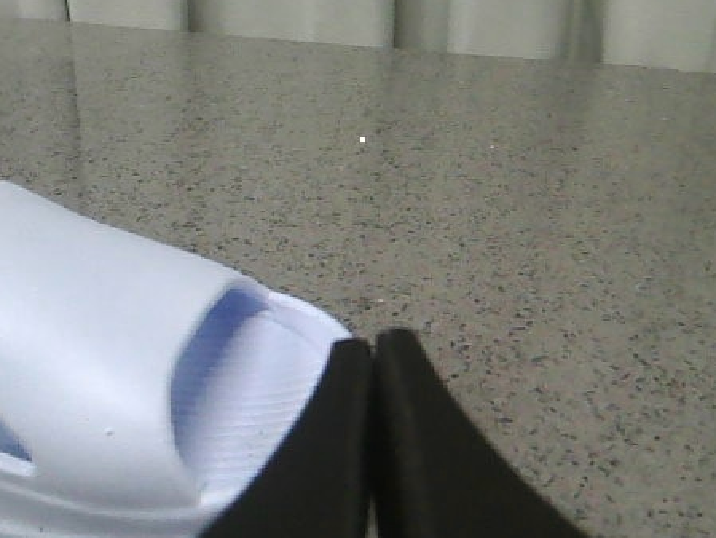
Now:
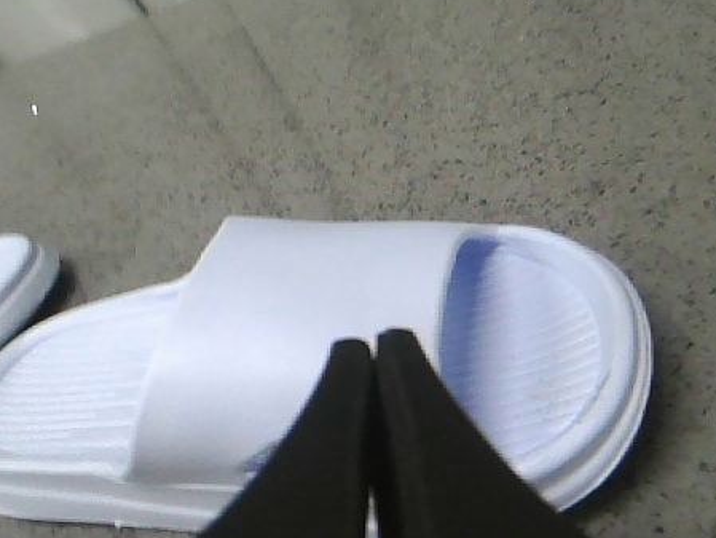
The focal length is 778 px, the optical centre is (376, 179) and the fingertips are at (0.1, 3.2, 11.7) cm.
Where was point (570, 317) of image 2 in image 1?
[309, 385]
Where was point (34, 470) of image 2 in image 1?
out of view
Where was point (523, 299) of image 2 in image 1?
[269, 362]
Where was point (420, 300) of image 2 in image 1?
[168, 328]
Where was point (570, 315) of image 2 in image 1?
[309, 383]
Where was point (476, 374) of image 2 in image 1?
[198, 416]
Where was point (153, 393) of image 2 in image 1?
out of view
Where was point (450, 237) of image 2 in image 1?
[220, 278]
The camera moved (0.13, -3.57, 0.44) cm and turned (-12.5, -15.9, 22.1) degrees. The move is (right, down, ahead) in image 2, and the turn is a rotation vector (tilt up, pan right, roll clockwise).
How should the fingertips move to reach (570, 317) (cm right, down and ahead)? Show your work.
In image 1: (309, 385)
Lens distortion: small
Corrected for the turn = (309, 385) rotated by (12.5, 15.9, -22.1) degrees = (571, 185)
Shift in y = 185 - 317 = -132 px
Pixels from centre = 185 - 179 = 6 px
Depth = (focal length × move down - pixels from centre × move ahead) / shift = (778 × (-3.57) - 6 × 0.44) / (-132) = (-2777.46 - 2.64) / (-132) = -2780.1 / (-132) = 21.1 cm
Right of the camera = (x - centre x) × depth / focal length = (570 - 376) × 21.1 / 778 = 5.3 cm
Down from the camera = (y - centre y) × depth / focal length = (317 - 179) × 21.1 / 778 = 3.7 cm
From the fingertips = (right, down, depth) - fingertips = (5.3, 3.7, 21.1) - (0.1, 3.2, 11.7) = (5.2, 0.5, 9.4) cm
Between the fingers? no
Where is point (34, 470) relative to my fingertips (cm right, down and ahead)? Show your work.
In image 1: out of view, so can't triangulate
Depth ≈ 24.1 cm
Right of the camera = (x - centre x) × depth / focal length = (34 - 376) × 24.1 / 778 = -10.6 cm
Down from the camera = (y - centre y) × depth / focal length = (470 - 179) × 24.1 / 778 = 9.0 cm
From the fingertips = (right, down, depth) - fingertips = (-10.6, 9.0, 24.1) - (0.1, 3.2, 11.7) = (-10.7, 5.8, 12.4) cm
Between the fingers? no
